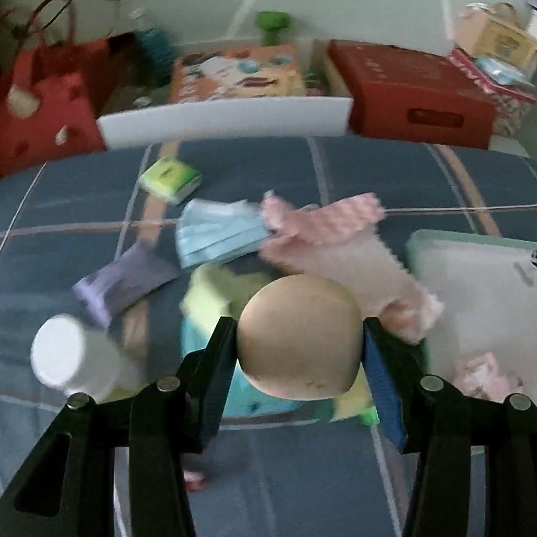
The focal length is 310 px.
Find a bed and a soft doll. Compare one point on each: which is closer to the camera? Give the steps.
Bed: at (43, 211), depth: about 32.1 cm
Soft doll: at (300, 338), depth: about 10.6 cm
Comparison: 10.6 < 32.1
Closer: soft doll
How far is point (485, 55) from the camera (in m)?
0.56
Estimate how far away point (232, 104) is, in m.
0.42
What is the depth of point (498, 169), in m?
0.46
